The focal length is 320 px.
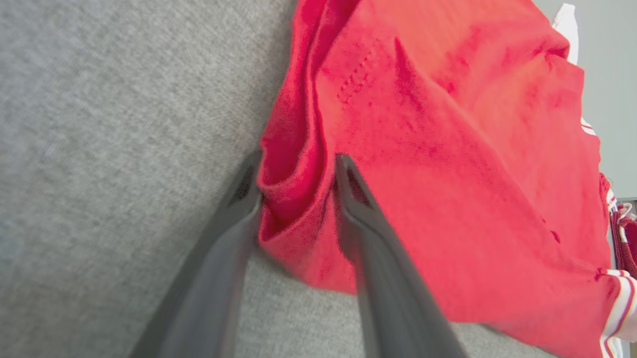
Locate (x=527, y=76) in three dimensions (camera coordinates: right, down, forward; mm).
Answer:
(147, -73, 229)

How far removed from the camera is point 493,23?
0.623ft

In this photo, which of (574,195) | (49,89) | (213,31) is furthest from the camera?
(574,195)

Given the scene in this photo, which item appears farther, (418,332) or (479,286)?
(479,286)

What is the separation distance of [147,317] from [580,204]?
337 mm

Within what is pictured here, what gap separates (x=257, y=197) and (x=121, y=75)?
45mm

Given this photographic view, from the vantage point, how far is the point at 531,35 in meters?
0.211

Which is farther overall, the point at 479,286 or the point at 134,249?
the point at 479,286

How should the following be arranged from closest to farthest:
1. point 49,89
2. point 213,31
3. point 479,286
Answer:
point 49,89 → point 213,31 → point 479,286

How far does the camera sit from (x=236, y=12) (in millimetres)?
89

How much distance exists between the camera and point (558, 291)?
0.691ft

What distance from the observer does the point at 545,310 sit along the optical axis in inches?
7.98

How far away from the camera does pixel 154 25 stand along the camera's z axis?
0.075 metres

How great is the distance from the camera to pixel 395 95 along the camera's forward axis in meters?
0.120

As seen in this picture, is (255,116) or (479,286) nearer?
(255,116)

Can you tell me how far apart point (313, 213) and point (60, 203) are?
0.061 meters

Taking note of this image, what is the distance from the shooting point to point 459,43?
0.169 meters

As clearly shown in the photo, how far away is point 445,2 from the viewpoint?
16.6cm

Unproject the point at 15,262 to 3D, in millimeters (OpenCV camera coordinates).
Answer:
(-63, 18, 61)

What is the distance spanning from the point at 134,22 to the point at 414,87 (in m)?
0.096

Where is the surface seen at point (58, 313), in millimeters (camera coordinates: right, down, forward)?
(-57, 30, 67)

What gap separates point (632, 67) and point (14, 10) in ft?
3.444
